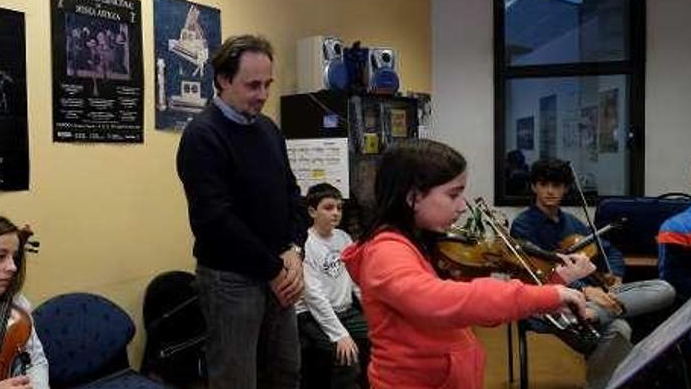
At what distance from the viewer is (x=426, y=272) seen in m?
1.41

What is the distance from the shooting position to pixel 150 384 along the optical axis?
98.5 inches

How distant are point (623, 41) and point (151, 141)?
3.76 m

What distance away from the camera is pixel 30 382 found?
6.02 ft

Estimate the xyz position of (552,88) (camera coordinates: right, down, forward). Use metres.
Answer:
(1.55, -0.80, 5.49)

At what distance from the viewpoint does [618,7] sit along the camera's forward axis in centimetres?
538

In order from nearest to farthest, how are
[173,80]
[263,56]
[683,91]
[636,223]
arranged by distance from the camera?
1. [263,56]
2. [173,80]
3. [636,223]
4. [683,91]

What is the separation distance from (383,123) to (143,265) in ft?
5.09

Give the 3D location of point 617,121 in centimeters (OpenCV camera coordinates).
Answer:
(199, -53, 537)

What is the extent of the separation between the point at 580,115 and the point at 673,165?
73 cm

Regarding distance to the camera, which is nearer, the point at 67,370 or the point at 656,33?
the point at 67,370

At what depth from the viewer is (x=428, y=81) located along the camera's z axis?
5.47 meters

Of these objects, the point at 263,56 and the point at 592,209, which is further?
the point at 592,209

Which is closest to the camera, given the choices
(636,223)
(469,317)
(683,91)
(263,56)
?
(469,317)

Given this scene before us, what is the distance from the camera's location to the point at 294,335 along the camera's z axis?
95.3 inches

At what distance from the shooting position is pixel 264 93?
2180mm

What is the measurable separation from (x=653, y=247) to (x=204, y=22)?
8.73ft

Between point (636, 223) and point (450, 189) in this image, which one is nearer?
point (450, 189)

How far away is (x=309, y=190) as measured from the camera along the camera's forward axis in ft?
11.0

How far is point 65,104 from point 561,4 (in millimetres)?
4019

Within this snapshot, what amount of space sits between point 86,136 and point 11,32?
46 centimetres

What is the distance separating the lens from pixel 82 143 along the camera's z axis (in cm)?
273

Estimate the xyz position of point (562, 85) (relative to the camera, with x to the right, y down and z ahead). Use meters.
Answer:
(1.62, -0.81, 5.46)
